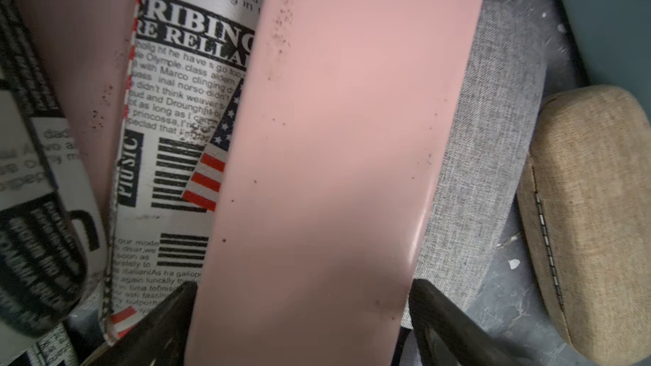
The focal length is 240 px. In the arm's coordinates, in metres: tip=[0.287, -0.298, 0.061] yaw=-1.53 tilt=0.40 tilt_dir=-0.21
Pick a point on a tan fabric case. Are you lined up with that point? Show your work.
Tan fabric case: pixel (585, 184)
Going straight down, the gripper lands at: (305, 297)
Gap right in the image ≈ 0.141 m
Gap up in the image ≈ 0.036 m
Image right, in the arm's axes = (cos(yaw), sin(yaw)) = (cos(-1.53), sin(-1.53)) = (0.041, -0.999)
Image up, in the arm's axes = (-sin(yaw), cos(yaw)) = (0.999, 0.041)
Move = gap right × image right + gap up × image up = 0.141 × (0.041, -0.999) + 0.036 × (0.999, 0.041) = (0.042, -0.139) m
New position = tip + move = (0.287, -0.298) + (0.042, -0.139) = (0.329, -0.437) m
Length of the move = √(0.042² + (-0.139)²) = 0.145 m
Lined up (within 0.02 m)? 0.145 ≥ 0.02, so no
